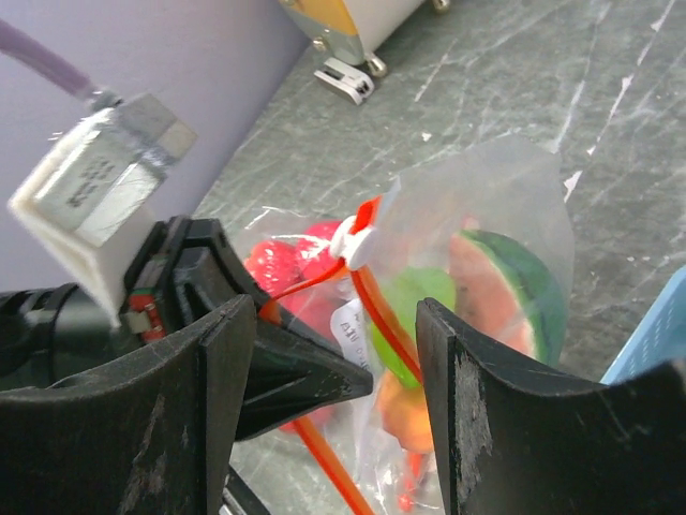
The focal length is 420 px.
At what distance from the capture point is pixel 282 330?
200 mm

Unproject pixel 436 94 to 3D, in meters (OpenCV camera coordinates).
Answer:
(0.108, -0.200, 0.527)

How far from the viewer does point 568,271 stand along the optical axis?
359mm

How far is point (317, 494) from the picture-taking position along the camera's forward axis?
387 millimetres

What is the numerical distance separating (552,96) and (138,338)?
18.04 inches

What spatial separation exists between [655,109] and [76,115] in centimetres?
66.3

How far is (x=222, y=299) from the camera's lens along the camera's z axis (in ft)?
0.572

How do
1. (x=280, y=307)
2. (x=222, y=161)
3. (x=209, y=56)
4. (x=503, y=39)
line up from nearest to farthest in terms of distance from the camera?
(x=280, y=307), (x=503, y=39), (x=209, y=56), (x=222, y=161)

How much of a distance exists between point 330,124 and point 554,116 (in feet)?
0.972

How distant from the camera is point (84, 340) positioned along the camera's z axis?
171 mm

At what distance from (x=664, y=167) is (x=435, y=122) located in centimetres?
23.9

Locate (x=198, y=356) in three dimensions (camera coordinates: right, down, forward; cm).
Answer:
(-3.3, 2.2, 9.0)

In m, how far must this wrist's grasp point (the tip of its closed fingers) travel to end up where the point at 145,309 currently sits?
0.070

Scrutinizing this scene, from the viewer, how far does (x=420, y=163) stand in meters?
0.493

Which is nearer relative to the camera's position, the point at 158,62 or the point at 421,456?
the point at 421,456

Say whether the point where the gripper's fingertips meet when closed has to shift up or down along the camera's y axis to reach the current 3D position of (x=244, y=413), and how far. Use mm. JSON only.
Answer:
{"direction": "down", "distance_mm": 61}

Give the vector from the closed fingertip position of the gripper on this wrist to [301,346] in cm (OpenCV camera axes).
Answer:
(-2.1, 2.7, 5.4)

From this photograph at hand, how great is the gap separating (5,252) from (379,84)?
1.791 feet

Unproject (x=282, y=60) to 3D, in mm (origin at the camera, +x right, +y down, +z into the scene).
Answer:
(-120, -339, 734)

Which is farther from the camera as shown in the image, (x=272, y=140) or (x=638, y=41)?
(x=272, y=140)

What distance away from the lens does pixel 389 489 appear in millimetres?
359

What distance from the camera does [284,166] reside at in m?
0.612

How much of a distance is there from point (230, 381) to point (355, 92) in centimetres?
52.9

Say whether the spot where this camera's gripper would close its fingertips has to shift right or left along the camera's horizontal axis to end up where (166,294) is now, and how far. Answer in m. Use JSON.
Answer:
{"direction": "left", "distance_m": 0.065}

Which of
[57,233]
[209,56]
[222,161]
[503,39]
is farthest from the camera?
[222,161]

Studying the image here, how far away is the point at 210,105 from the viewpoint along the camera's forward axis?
0.671m
